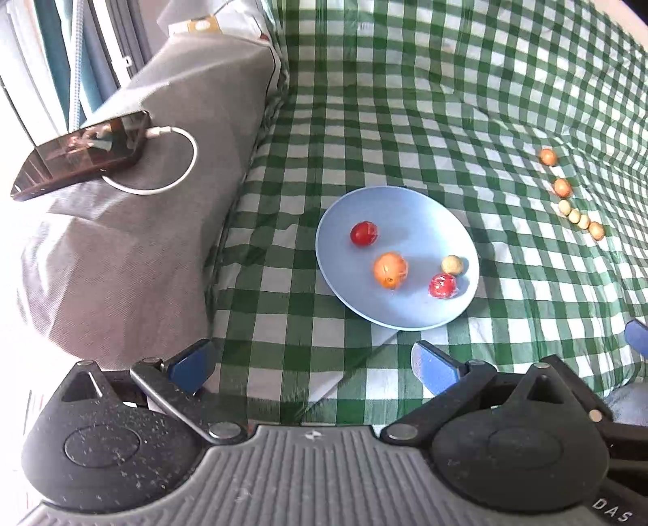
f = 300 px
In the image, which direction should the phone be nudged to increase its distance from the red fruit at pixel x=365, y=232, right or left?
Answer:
left
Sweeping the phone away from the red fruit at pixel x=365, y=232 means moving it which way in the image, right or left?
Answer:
left
